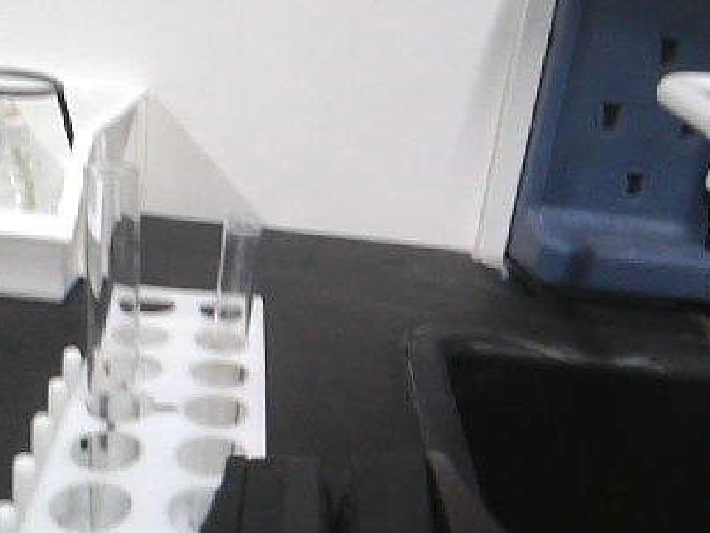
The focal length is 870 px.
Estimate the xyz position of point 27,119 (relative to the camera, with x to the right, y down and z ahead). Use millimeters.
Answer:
(-244, -110, 651)

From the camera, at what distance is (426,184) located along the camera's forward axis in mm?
798

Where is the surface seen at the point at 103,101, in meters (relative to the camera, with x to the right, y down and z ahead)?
(-0.216, -0.142, 0.751)

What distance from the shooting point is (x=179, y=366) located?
1.100 feet

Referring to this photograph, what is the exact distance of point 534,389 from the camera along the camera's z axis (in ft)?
2.050

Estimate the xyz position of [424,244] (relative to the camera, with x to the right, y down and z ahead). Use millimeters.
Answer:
(65, -20, 815)

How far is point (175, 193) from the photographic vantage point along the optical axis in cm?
79.7

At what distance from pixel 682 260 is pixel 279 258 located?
325 mm

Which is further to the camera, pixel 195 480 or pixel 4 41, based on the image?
pixel 4 41

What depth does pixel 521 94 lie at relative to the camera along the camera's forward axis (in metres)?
0.760

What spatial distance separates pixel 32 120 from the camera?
2.146 feet

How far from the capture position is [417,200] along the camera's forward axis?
2.635 feet

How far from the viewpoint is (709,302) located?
0.722 meters

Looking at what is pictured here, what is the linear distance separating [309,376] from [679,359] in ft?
0.912

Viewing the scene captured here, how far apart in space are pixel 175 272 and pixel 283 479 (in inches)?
23.22

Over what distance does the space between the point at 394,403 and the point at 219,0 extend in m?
0.395

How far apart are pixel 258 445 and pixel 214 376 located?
5.6cm

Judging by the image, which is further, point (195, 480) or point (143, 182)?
point (143, 182)

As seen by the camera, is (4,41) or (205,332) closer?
(205,332)

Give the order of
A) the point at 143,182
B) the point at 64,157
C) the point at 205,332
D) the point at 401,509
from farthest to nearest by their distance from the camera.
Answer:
the point at 143,182
the point at 64,157
the point at 205,332
the point at 401,509

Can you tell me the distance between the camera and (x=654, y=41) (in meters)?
0.729

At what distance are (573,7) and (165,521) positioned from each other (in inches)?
23.34

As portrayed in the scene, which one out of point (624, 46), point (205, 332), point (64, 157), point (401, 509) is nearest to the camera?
point (401, 509)
